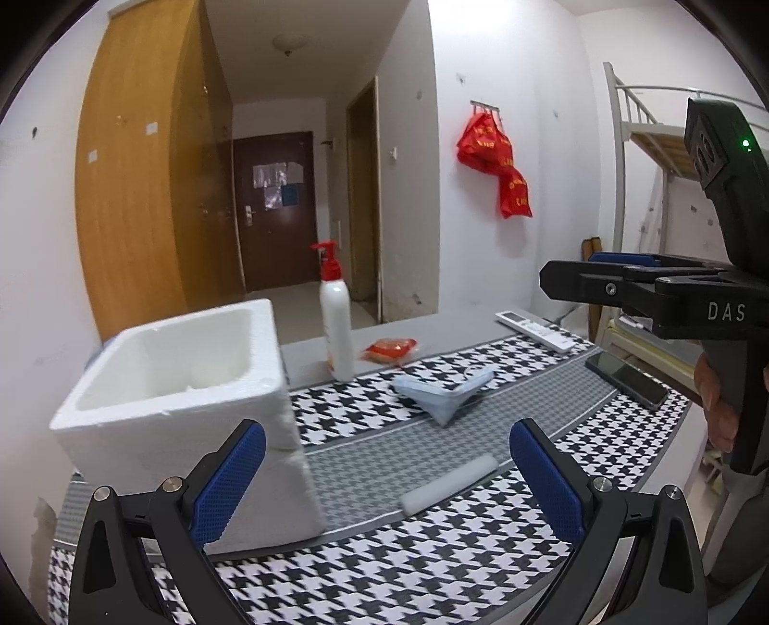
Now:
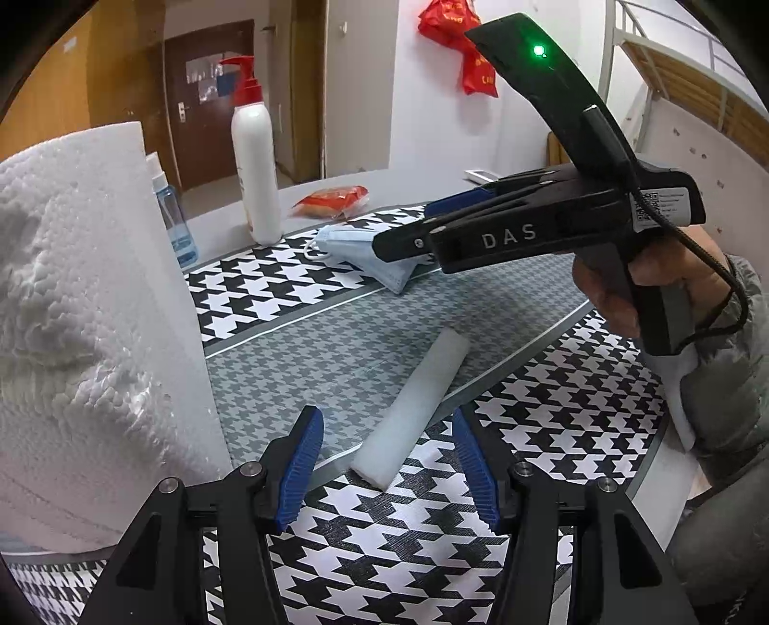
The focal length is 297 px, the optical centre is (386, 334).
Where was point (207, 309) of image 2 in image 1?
[302, 423]
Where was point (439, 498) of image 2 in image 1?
[441, 540]
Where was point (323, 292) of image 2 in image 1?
[383, 421]
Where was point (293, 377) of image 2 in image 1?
[363, 471]
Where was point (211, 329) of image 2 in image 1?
[307, 437]
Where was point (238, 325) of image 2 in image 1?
[326, 437]
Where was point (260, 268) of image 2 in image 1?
[339, 399]
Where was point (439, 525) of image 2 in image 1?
[439, 555]
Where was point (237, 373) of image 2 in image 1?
[326, 466]
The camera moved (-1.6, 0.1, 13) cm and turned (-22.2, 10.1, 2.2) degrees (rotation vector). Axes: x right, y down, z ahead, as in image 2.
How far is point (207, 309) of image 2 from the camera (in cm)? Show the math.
Same point in image 1: (302, 423)
Lens distortion: too large to triangulate
Estimated depth ≈ 21.3 cm
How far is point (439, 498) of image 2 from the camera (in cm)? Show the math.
Same point in image 1: (441, 540)
Lens distortion: too large to triangulate
Estimated depth ≈ 12.9 cm
